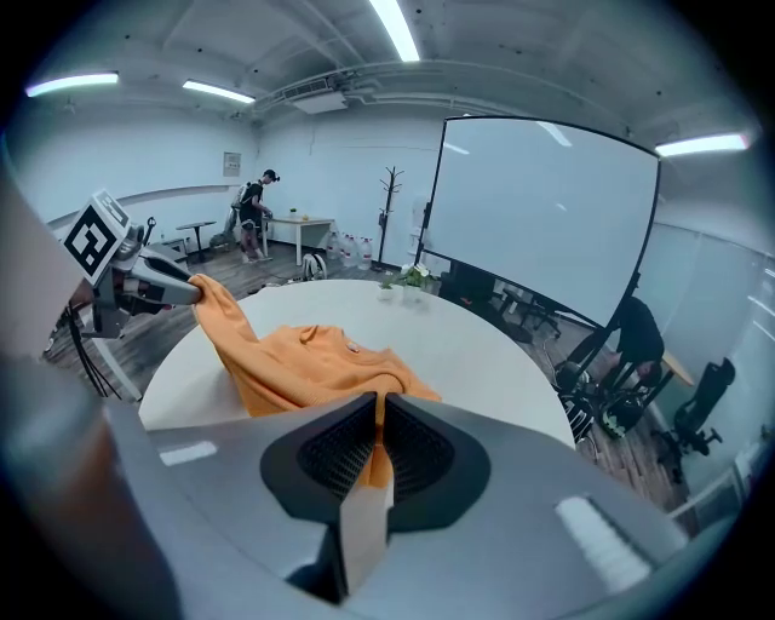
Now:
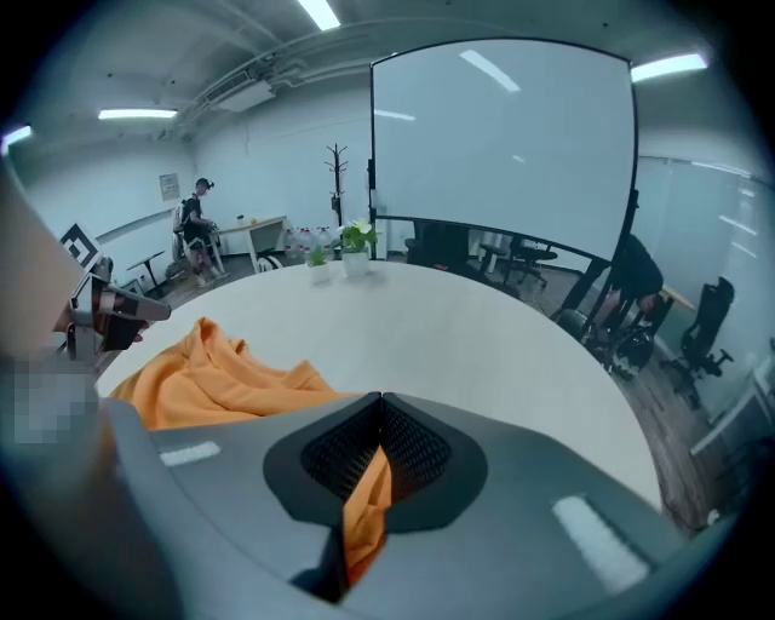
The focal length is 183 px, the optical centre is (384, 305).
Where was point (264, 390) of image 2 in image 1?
[366, 359]
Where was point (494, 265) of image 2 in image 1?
[515, 308]
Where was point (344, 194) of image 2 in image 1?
[392, 213]
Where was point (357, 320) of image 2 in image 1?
[412, 332]
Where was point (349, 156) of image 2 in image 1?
[403, 180]
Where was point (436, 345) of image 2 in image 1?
[456, 357]
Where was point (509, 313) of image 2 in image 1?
[505, 349]
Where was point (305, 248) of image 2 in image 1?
[346, 253]
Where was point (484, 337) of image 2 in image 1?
[485, 359]
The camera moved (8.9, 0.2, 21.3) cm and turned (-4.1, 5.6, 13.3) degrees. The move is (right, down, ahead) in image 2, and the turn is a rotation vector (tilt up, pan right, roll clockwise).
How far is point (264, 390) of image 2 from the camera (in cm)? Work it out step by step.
In image 1: (366, 359)
Lens distortion: too large to triangulate
Estimated depth ≈ 18.1 cm
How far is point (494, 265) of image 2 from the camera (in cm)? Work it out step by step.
In image 1: (515, 308)
Lens distortion: too large to triangulate
Estimated depth ≈ 240.1 cm
